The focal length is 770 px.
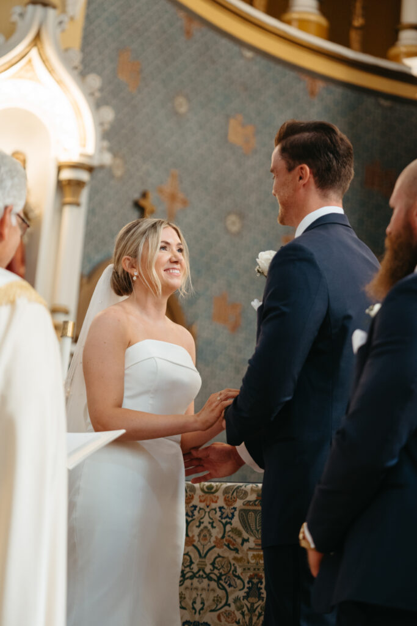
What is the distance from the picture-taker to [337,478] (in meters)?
1.72

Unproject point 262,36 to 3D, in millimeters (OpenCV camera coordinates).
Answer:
(602, -3087, 8602)

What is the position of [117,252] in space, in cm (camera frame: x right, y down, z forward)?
(-42, -28, 354)

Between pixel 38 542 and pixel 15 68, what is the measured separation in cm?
533

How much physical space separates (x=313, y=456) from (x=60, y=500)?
0.77m

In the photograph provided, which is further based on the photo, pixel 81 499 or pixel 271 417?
pixel 81 499

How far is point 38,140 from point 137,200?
3.53ft

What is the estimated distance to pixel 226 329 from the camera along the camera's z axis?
8.01m

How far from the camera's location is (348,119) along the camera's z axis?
9109 millimetres

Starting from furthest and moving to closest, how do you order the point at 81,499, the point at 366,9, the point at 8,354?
the point at 366,9 → the point at 81,499 → the point at 8,354

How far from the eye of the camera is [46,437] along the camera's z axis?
2219mm

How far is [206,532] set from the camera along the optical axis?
3391 millimetres

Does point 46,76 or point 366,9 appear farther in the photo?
point 366,9

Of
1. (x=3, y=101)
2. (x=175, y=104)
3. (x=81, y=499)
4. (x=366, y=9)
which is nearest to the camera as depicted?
(x=81, y=499)

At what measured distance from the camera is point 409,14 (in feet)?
32.0

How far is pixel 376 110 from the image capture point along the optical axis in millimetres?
9273

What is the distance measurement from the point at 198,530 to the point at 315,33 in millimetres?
7484

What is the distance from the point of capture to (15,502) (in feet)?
7.09

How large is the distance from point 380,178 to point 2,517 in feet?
25.9

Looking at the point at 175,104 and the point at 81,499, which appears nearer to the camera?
the point at 81,499

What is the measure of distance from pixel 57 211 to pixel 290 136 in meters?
4.19

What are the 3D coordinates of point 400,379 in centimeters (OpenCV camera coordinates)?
(42, 15, 169)

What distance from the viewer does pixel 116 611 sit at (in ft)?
9.41
